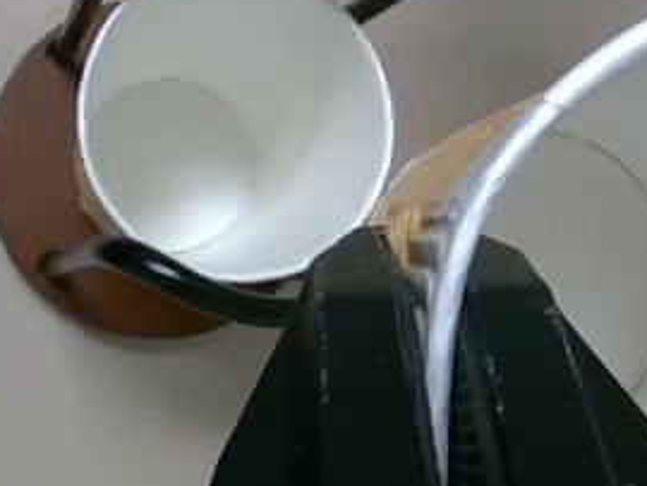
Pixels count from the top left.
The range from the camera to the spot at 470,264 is 7.6 centimetres.
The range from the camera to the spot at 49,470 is 28.1 centimetres.
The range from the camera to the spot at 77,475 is 28.4 centimetres.
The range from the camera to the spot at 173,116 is 30.2 centimetres.
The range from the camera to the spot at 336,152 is 24.9 centimetres.
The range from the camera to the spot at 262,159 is 30.4 centimetres.
